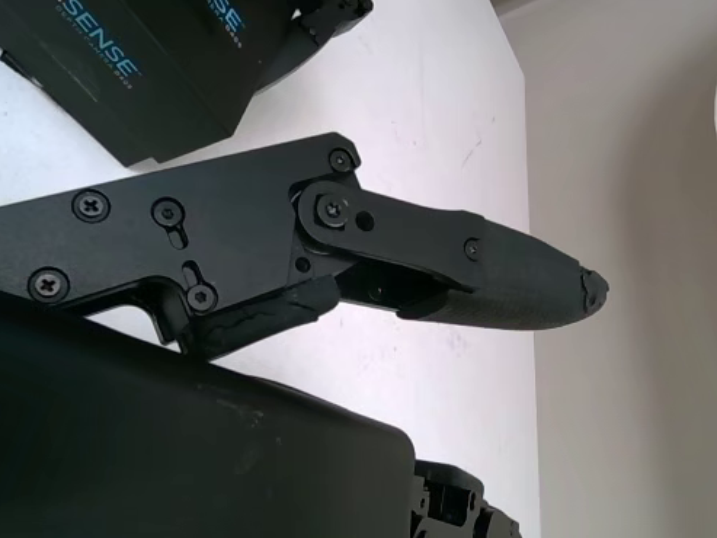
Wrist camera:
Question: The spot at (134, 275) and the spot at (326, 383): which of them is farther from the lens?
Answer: spot at (326, 383)

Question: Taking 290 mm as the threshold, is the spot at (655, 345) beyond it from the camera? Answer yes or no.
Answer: Yes

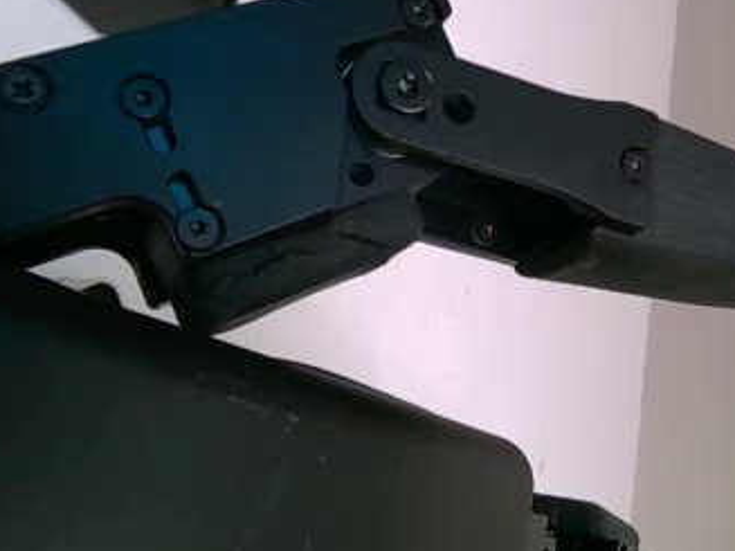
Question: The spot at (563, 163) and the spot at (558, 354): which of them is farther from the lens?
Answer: spot at (558, 354)

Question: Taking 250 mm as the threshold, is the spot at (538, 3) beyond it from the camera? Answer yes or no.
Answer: Yes

